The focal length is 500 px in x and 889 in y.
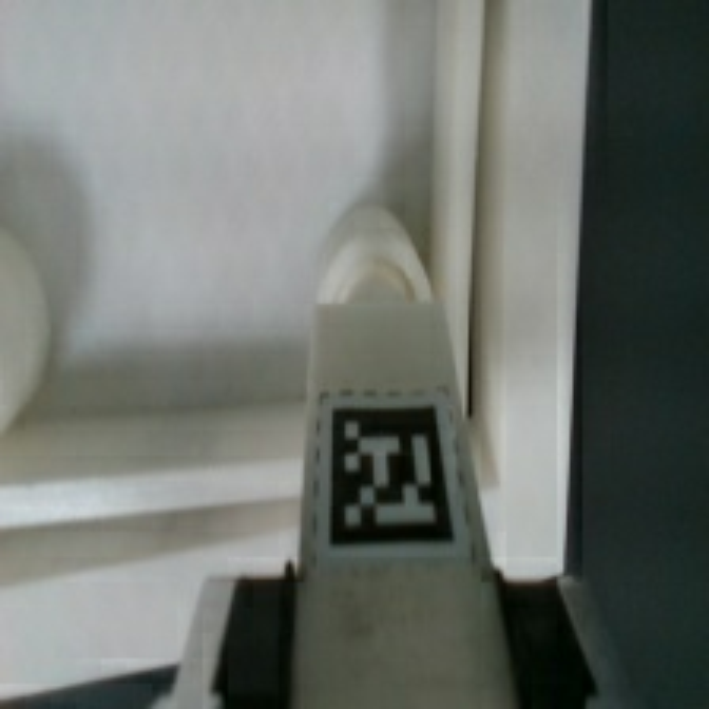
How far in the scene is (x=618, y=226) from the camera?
0.166 metres

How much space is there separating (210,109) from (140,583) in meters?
0.082

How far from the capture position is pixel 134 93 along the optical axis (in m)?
0.148

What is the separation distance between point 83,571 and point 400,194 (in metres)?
0.115

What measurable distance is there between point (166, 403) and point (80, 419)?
0.027 metres

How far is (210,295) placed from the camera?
0.161 metres

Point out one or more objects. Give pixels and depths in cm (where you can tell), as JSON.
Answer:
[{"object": "panel", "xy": [191, 349], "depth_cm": 16.3}, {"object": "rounded nub", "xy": [375, 254]}]

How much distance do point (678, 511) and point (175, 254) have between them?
7.40 inches

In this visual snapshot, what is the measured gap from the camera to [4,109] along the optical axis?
0.481ft

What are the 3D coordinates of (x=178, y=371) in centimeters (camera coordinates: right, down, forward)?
(-5.9, 0.4, 16.4)

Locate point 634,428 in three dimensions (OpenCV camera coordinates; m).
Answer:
(0.099, 0.016, 0.181)

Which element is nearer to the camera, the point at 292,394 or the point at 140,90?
the point at 140,90

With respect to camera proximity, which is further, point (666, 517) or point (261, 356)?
point (666, 517)

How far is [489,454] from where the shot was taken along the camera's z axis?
0.156 m

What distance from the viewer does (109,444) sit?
156mm

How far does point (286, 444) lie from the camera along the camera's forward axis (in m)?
0.156

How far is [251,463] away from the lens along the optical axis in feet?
0.500

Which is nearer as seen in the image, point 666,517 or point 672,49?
point 672,49
